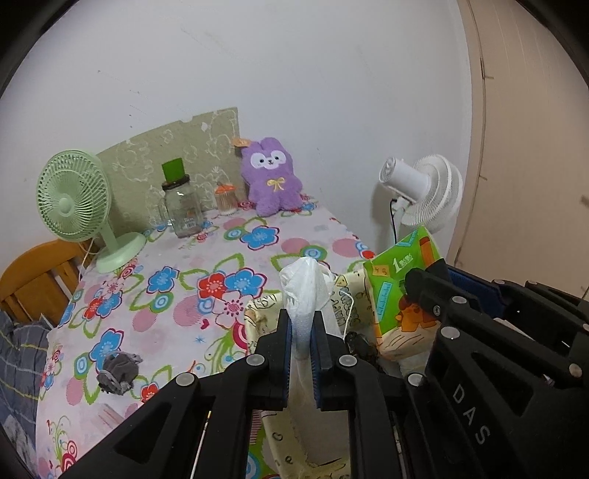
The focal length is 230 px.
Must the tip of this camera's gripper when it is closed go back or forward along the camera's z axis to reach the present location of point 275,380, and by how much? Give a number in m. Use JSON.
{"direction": "back", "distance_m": 0.057}

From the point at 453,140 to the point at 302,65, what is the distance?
2.528ft

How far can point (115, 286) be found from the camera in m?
0.376

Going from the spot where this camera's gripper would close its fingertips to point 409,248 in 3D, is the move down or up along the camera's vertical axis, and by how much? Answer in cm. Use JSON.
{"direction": "up", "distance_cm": 4.1}

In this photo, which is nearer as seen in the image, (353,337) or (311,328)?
(311,328)

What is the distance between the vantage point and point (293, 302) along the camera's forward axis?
0.118m

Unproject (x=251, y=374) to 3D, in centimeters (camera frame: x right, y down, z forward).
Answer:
(-1.6, 4.1, 7.1)

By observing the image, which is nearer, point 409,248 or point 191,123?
point 409,248

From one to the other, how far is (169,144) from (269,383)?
0.640m

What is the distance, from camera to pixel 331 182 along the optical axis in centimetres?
72.2

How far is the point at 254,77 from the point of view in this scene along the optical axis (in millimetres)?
463

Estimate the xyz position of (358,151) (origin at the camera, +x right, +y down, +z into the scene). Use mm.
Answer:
(205, -357, 687)

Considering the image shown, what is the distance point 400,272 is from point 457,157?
1.089m

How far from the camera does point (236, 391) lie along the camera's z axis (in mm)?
61

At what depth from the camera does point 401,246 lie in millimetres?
137

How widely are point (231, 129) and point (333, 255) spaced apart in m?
0.443

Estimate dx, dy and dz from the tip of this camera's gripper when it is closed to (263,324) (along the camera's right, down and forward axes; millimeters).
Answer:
(-29, 23, 58)

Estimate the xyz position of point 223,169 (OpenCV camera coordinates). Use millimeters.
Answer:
(-209, -249, 586)

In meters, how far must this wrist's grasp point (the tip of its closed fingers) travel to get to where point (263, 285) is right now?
0.225

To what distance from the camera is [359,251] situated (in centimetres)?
39.9

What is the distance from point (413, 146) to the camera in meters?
0.734

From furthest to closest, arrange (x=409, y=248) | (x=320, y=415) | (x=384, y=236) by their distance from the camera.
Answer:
(x=384, y=236) > (x=320, y=415) > (x=409, y=248)

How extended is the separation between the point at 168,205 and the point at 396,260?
19.43 inches

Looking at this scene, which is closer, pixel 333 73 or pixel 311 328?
pixel 311 328

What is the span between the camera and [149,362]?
0.781 feet

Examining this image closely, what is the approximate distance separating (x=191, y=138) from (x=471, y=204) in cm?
122.6

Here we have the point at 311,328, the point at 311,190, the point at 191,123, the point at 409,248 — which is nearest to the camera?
the point at 311,328
